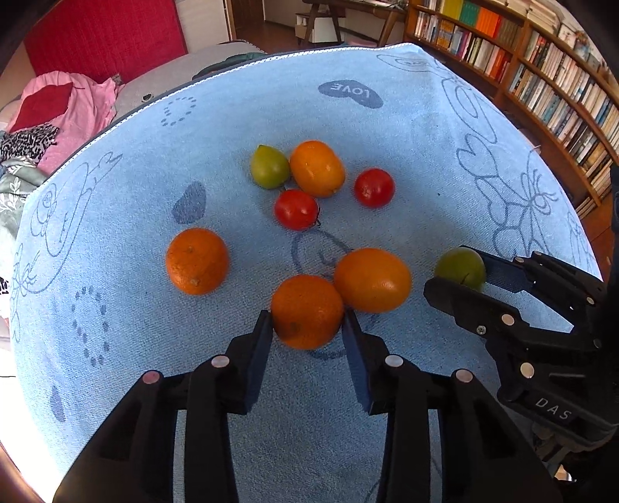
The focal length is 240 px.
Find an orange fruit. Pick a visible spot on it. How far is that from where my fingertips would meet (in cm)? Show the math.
Where the fingertips would meet: pixel (306, 317), depth: about 13.1 cm
Orange fruit: pixel (306, 304), depth: about 11.1 cm
Forward = object depth - fingertip depth = 11.1 - 13.1 = -2.0 cm
Right of the fingertips: about 0.0 cm
Down from the fingertips: about -1.2 cm
Distance = sqrt(forward^2 + right^2 + down^2) = sqrt((-2.0)^2 + 0.0^2 + (-1.2)^2) = 2.3 cm
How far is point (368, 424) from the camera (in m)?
0.113
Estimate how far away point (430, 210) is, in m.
0.169
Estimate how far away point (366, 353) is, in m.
0.081
